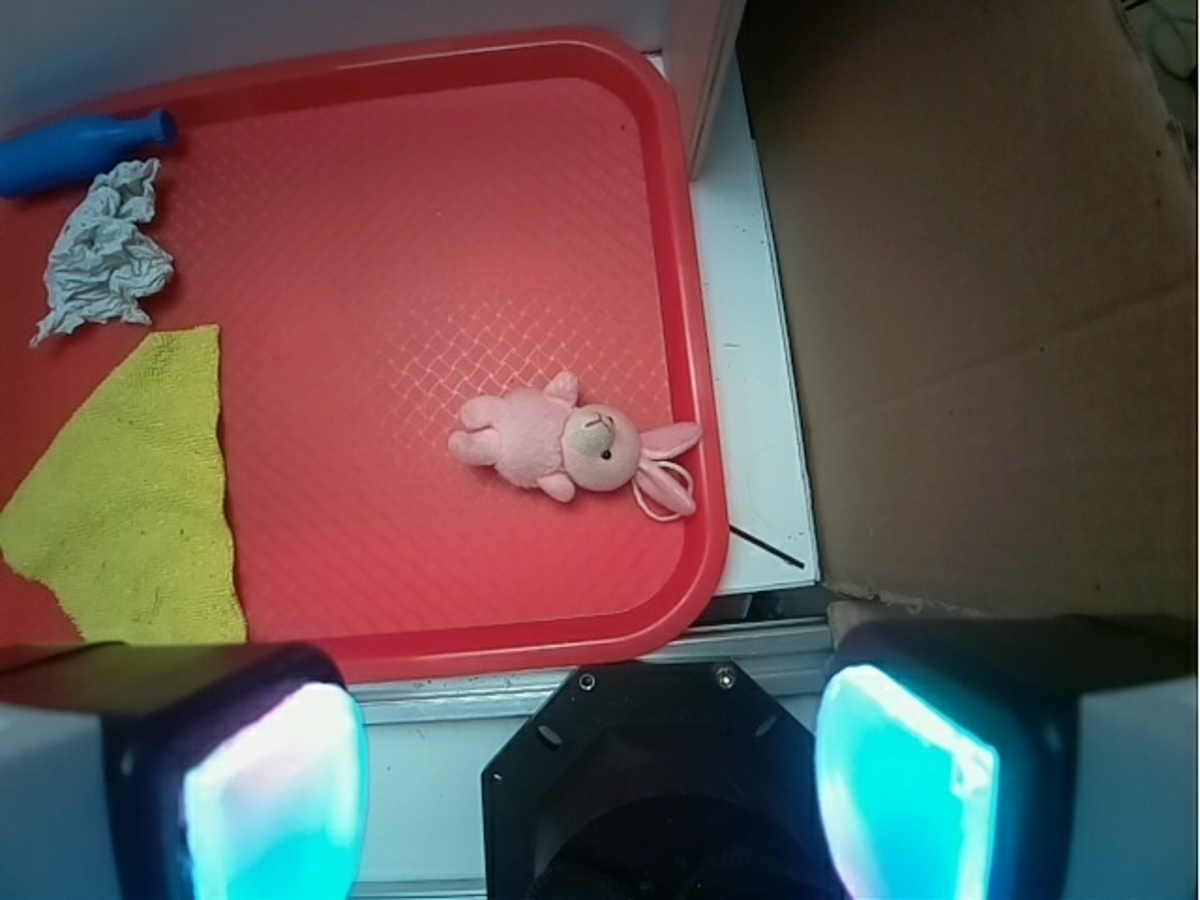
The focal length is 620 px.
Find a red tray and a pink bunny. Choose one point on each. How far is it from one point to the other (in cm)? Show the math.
Red tray: pixel (409, 229), depth ≈ 30.7 cm
Pink bunny: pixel (544, 441), depth ≈ 26.4 cm
Difference in the image plane ≈ 12.8 cm
Depth difference = 30.7 - 26.4 = 4.3 cm
Straight-line distance = √(difference in the image plane² + depth difference²) = √(12.8² + 4.3²) = 13.5 cm
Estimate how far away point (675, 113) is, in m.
0.295
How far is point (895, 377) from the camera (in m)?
0.213
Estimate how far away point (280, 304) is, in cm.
30.5
